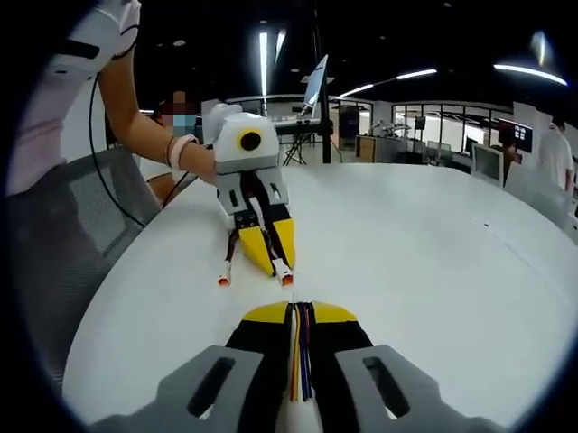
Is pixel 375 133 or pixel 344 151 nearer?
pixel 375 133

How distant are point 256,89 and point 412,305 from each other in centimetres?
632.6

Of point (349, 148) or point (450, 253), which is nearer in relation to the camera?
point (450, 253)

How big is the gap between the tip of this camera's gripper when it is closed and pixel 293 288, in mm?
29

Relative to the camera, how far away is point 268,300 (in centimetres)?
14.2

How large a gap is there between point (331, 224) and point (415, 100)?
6.970 m

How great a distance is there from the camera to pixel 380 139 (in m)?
4.155

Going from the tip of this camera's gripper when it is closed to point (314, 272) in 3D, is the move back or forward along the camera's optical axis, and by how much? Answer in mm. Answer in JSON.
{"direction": "forward", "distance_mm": 42}

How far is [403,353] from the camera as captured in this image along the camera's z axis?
0.087 meters

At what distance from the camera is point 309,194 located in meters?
0.363

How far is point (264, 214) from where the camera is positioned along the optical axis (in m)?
0.206

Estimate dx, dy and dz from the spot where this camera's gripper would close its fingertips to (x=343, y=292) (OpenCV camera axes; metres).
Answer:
(0.028, 0.005, 0.018)

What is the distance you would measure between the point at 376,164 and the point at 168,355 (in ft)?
2.424

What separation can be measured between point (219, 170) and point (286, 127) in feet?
1.442

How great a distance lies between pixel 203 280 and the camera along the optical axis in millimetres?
159

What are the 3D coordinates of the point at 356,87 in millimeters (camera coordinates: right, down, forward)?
(1904, -4155, 4692)

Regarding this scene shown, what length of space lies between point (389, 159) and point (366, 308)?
5190mm

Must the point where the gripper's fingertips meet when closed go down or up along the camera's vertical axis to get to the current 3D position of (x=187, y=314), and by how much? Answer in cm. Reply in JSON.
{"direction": "down", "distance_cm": 2.2}

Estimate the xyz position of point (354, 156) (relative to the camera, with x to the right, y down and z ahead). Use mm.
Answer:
(1605, -1717, 4819)

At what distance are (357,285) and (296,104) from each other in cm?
625.8

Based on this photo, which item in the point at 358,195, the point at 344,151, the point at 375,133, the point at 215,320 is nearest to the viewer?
the point at 215,320

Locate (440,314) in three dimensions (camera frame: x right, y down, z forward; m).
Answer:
(0.117, 0.077, 0.106)

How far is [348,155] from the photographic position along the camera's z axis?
4885mm

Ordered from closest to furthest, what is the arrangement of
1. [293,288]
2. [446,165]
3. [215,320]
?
[215,320] → [293,288] → [446,165]

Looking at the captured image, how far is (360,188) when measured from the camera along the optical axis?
38.7cm

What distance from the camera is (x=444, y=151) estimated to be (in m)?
3.504

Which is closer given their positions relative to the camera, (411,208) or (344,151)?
(411,208)
